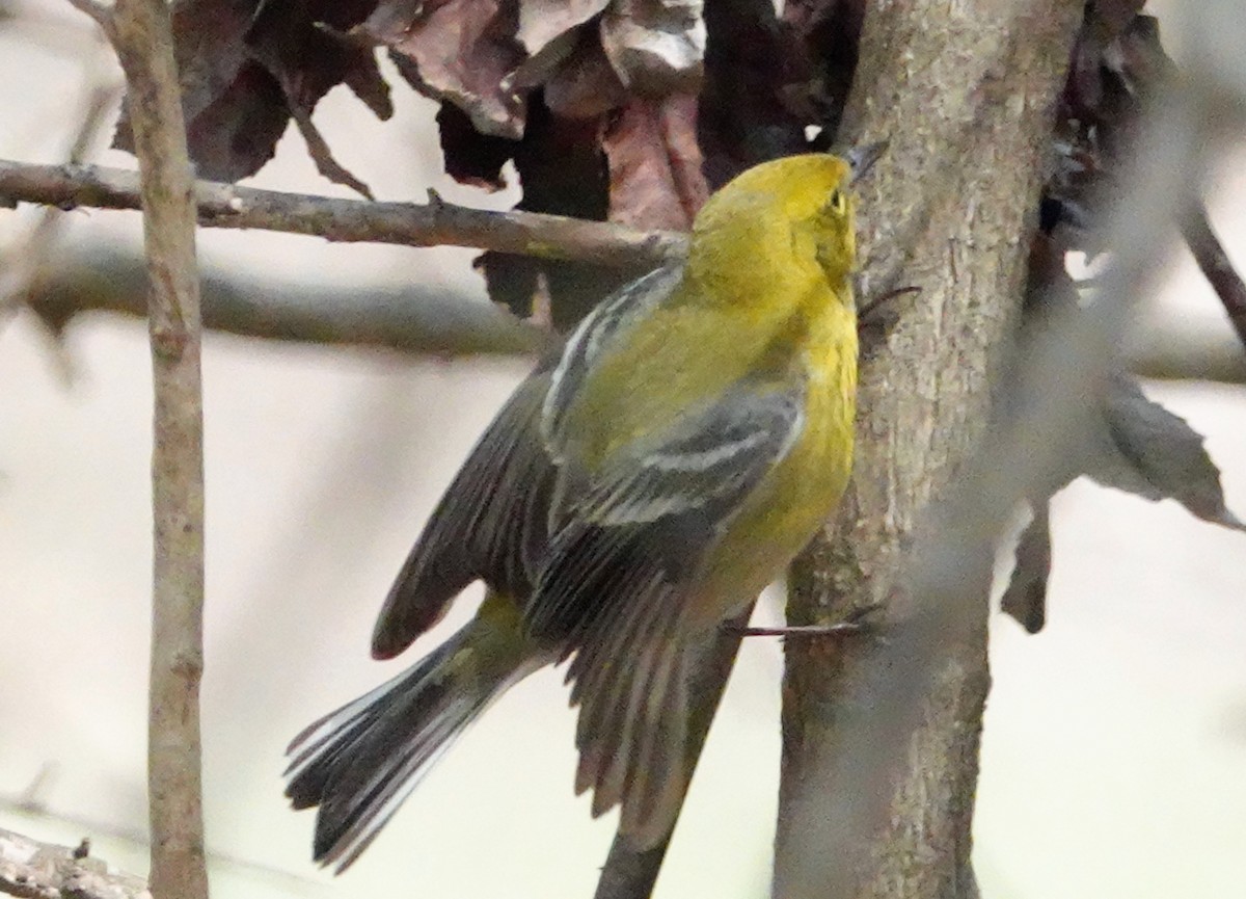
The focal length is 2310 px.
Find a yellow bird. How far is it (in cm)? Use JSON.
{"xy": [625, 511], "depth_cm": 32.1}
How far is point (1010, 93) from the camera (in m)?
0.31
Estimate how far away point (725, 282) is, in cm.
33.4
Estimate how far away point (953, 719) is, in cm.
29.5
